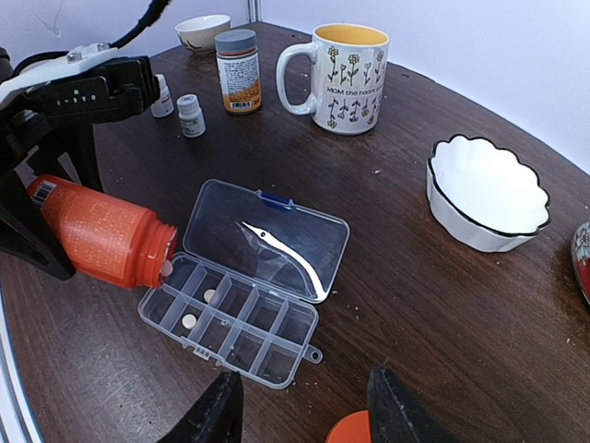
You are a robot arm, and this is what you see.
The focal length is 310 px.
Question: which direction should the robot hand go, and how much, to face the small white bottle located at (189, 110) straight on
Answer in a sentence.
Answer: Before approaching the small white bottle located at (189, 110), the arm must first move 0.135 m to the left and 0.069 m up.

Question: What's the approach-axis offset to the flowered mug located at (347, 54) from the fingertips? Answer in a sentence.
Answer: In the pointing direction, the distance still to close between the jaws and the flowered mug located at (347, 54) is 0.267 m.

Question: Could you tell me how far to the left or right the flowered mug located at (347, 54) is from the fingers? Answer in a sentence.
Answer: Compared with the fingertips, the flowered mug located at (347, 54) sits off to the side by 0.046 m to the right.

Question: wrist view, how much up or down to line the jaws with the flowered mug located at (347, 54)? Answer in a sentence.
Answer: The gripper-frame vertical offset from the gripper line to the flowered mug located at (347, 54) comes out to 0.125 m up.

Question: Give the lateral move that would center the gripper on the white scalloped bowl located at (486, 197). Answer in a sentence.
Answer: The left/right gap between the gripper fingers and the white scalloped bowl located at (486, 197) measures 0.200 m to the right.

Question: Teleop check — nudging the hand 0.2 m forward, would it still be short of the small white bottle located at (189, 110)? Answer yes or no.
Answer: yes

